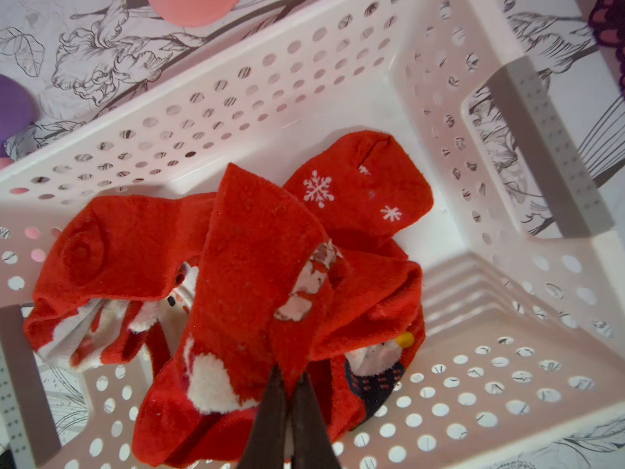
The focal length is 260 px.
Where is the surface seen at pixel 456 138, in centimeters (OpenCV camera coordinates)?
(8.9, -5.6, 17.3)

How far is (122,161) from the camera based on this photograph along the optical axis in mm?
159

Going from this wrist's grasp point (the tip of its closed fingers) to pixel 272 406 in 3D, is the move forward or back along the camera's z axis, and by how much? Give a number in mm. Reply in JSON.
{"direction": "back", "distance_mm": 22}

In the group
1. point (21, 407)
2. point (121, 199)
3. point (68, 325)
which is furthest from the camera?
point (121, 199)

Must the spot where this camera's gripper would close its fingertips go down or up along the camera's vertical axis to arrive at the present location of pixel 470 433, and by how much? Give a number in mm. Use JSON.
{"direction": "down", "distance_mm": 36}

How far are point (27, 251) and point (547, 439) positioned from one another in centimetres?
28.4

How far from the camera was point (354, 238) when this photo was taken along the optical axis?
174 millimetres

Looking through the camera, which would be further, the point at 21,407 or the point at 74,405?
the point at 74,405

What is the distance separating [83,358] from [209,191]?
0.422ft

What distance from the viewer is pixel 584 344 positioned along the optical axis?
0.14 metres

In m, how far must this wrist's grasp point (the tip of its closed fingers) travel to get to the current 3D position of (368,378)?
0.09

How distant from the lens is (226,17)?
0.22 metres

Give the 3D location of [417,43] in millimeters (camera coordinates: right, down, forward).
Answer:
(65, -111, 170)

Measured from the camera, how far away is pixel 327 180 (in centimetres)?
17.7

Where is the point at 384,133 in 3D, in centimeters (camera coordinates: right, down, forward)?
(5.4, -7.3, 20.8)

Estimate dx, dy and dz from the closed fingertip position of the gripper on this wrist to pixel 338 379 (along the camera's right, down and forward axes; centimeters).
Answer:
(2.3, 2.6, 5.5)

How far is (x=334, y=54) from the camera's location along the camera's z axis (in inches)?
6.45

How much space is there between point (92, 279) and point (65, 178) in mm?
62

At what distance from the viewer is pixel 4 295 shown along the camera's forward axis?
129 mm

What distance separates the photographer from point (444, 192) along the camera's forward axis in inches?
8.01

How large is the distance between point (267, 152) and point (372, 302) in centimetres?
13.2

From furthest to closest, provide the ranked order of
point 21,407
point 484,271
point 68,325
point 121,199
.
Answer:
point 484,271 → point 121,199 → point 68,325 → point 21,407

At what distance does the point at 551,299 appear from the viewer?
15.5 centimetres

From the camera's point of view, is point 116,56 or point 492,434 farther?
point 116,56

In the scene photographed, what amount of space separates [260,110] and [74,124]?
181mm

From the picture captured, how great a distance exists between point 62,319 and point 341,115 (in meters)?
0.23

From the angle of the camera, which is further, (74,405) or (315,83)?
(74,405)
